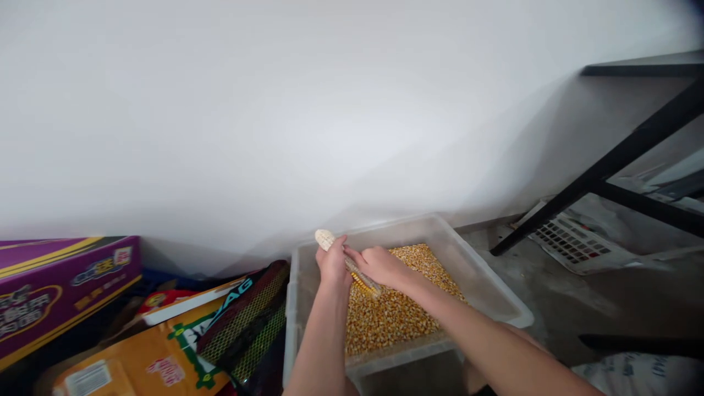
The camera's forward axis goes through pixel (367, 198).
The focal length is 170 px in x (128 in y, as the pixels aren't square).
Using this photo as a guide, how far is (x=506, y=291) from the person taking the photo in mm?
389

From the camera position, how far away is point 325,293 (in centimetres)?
26.9

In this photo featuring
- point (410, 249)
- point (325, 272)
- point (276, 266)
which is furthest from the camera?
point (410, 249)

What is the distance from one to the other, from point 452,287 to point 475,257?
0.848ft

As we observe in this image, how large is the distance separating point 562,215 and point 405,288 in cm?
78.5

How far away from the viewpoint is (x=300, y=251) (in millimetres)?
524

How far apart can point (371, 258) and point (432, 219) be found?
14.15 inches

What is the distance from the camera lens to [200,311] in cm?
42.1

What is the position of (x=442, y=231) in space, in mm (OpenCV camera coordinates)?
(254, 149, 587)

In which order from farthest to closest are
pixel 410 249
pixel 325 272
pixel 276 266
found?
pixel 410 249
pixel 276 266
pixel 325 272

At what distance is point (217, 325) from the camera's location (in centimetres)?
39.5

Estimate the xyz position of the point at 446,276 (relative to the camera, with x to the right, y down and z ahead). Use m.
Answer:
(0.293, 0.384, 0.645)

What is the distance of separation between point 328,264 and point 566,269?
978 millimetres

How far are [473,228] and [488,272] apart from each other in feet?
1.68

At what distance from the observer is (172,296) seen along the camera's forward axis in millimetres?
457

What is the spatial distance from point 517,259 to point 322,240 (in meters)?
0.86

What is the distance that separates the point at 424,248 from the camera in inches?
29.67

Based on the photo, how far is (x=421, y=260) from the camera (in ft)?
2.30

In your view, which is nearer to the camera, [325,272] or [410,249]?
[325,272]

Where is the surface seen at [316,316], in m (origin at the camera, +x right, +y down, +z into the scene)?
(-0.071, 0.220, 0.245)

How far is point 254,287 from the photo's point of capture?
478 millimetres

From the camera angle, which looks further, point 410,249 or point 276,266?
point 410,249
